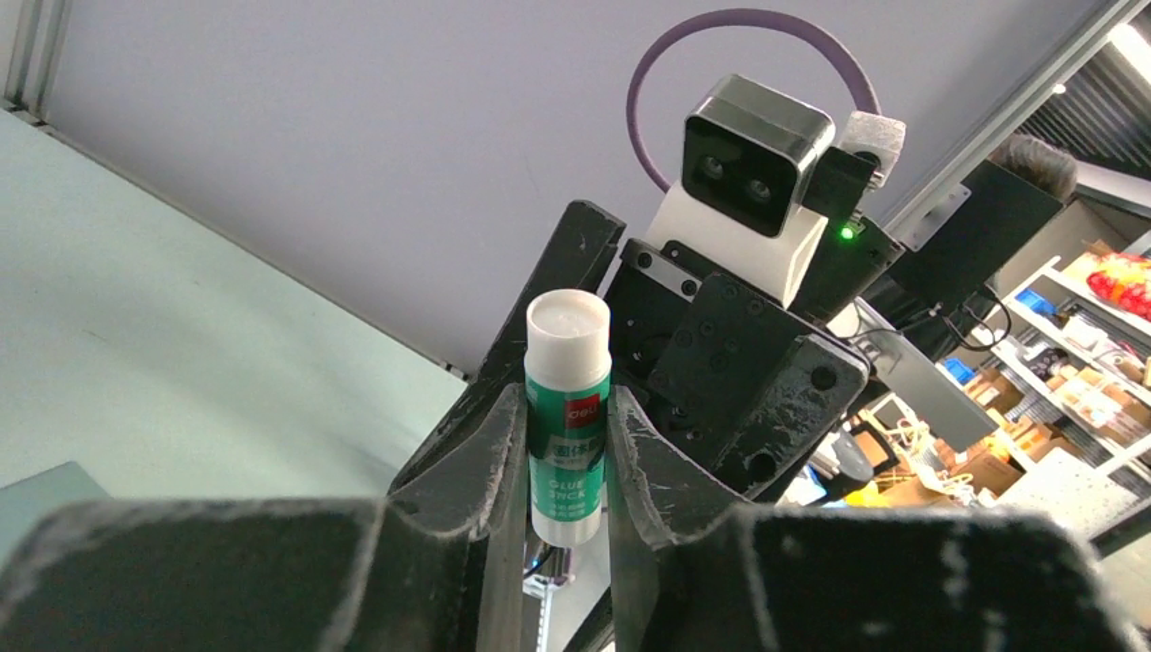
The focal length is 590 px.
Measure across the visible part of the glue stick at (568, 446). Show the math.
Actual span: about 6.2 cm
Edge pixels: (568, 290), (568, 546)
Span in pixels = 546 - 290 = 256 px
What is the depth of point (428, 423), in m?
0.75
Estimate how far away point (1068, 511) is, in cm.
305.7
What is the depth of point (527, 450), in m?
0.10
